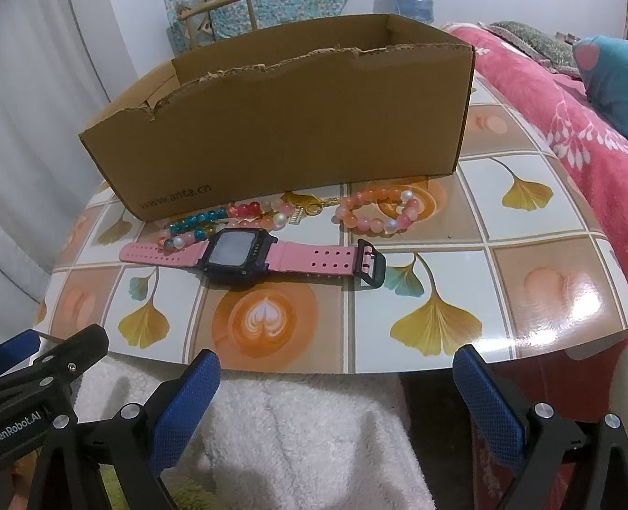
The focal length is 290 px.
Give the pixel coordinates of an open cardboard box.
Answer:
(290,135)

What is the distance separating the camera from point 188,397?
0.081m

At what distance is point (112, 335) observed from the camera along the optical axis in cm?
17.5

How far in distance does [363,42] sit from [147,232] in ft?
1.101

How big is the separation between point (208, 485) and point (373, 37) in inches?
18.65

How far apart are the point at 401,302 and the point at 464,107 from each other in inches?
5.81

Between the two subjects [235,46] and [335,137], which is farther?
[235,46]

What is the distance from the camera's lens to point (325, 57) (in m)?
0.146

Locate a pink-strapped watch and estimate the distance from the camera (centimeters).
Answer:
(253,257), 17.8 centimeters

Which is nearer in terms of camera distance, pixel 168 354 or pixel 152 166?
pixel 168 354

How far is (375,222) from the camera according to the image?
188 millimetres

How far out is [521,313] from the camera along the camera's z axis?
0.137 meters

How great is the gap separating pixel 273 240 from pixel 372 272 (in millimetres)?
67

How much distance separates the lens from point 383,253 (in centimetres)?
18.1

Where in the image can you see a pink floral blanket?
(618, 187)

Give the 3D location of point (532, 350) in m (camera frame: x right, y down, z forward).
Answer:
(0.123, 0.053, 0.122)

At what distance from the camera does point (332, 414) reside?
14.9 centimetres

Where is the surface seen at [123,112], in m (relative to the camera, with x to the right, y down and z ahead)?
(-0.141, -0.106, 0.158)

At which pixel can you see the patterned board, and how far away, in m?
[454, 285], 0.158 m

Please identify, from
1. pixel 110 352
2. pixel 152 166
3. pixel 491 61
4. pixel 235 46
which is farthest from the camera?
pixel 491 61

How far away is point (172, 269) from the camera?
20.3cm
